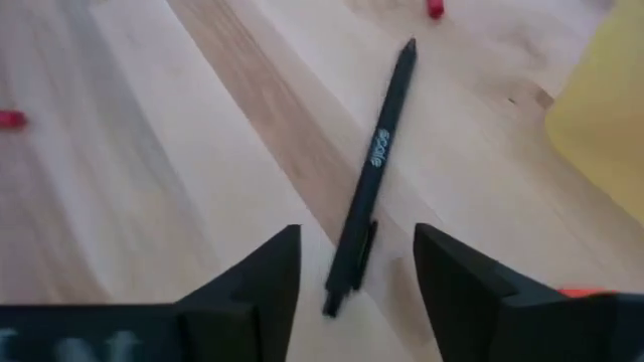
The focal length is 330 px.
- Measure the straight-line distance from the spot at [114, 173] to the spot at [213, 51]. [centimeters] Just the number.
= 8.5
- Length of the straight line joining the spot at [267, 52] and the spot at [107, 177], in centimeters? Just the number.
= 10.6
- Measure how far the spot at [357, 143] and the spot at [108, 157] are from each other. [centimeters] Just the number.
= 12.6
- The spot at [213, 51] or the spot at [409, 308]: which one is farther away from the camera?
= spot at [213, 51]
- what depth is the spot at [107, 177] at
[centimeters] Just the number.
= 16.0
- Checking: how far is the spot at [108, 157] from my camera right now, in centimeters? Just the number.
= 16.4
- Tell me which of the spot at [267, 52] and the spot at [357, 143] is more distant from the lens.
= spot at [267, 52]
- Say the depth of the spot at [114, 173]. [centimeters] Just the number.
= 16.1
